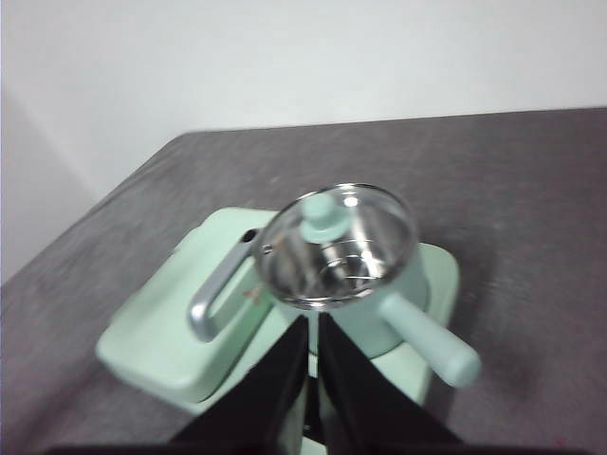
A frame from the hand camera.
The spot at pixel [211, 109] lies at roughly 1.03 m from the camera.
The scene depth at the spot at pixel [339, 244] is 0.42 m.
Of the two, the spot at pixel [188, 376] and the spot at pixel [211, 63], the farther is the spot at pixel [211, 63].
Comparing the spot at pixel [590, 413] with the spot at pixel [586, 29], the nearer to the camera is the spot at pixel [590, 413].
From the lens, the spot at pixel [305, 273] is about 0.42 m away.
The distance separating the spot at pixel [339, 244] and the spot at pixel [188, 376] is roughly 0.19 m.
